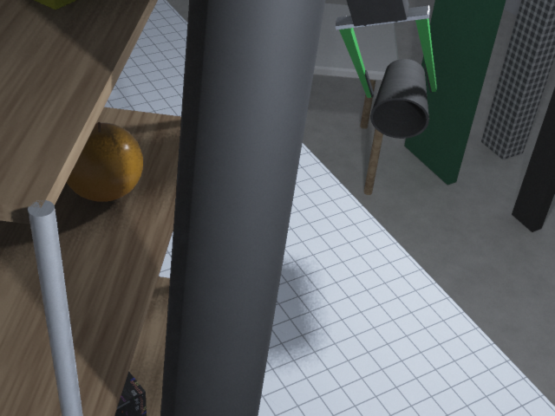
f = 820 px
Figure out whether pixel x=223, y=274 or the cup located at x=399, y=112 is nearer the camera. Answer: pixel x=223, y=274
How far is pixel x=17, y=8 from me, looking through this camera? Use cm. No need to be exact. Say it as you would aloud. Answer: fifty-five centimetres
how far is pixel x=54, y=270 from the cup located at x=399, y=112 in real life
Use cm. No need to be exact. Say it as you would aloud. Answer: sixty-five centimetres
